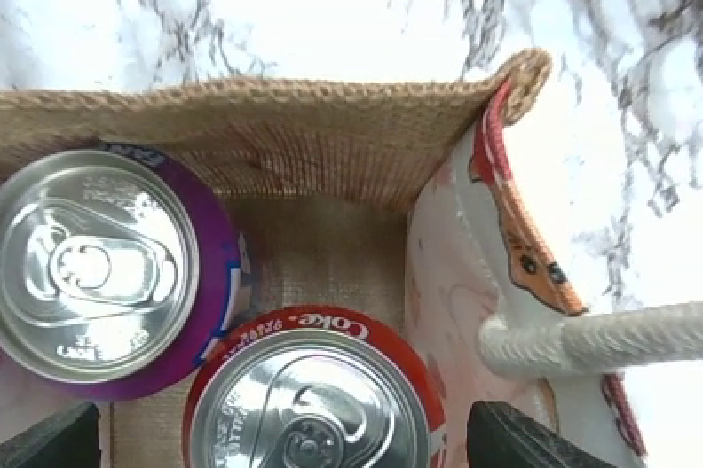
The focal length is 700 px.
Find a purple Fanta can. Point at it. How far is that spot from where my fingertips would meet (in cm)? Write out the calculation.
Where the fingertips would meet: pixel (283, 413), depth ≈ 14.9 cm
Purple Fanta can: pixel (112, 275), depth ≈ 15.8 cm
Ahead = object depth - fingertip depth = 15.8 - 14.9 = 0.9 cm
Right of the fingertips ≈ -3.9 cm
Down from the fingertips ≈ -3.0 cm
Distance = sqrt(ahead^2 + right^2 + down^2) = sqrt(0.9^2 + (-3.9)^2 + (-3.0)^2) = 5.0 cm
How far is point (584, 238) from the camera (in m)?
0.266
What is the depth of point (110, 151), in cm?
15.7
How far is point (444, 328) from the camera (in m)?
0.195
